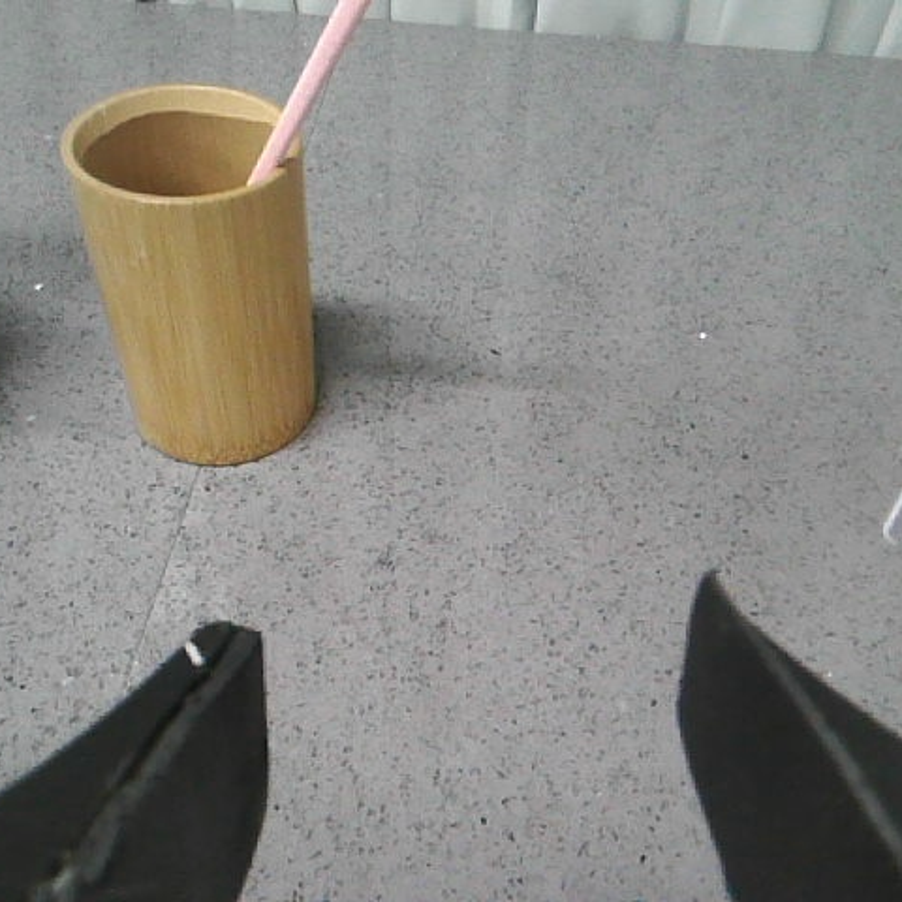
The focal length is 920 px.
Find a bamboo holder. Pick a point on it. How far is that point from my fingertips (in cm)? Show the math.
Where the fingertips would meet: at (474, 683), depth ≈ 11.7 cm
Bamboo holder: at (203, 284), depth ≈ 32.6 cm
Ahead = object depth - fingertip depth = 32.6 - 11.7 = 20.9 cm
Right of the fingertips ≈ -9.0 cm
Down from the fingertips ≈ -8.3 cm
Total distance = sqrt(ahead^2 + right^2 + down^2) = sqrt(20.9^2 + (-9.0)^2 + (-8.3)^2) = 24.2 cm
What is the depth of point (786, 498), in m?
0.40
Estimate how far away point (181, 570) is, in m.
0.36
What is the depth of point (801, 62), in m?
0.69
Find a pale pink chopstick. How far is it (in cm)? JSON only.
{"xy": [307, 87], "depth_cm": 29.5}
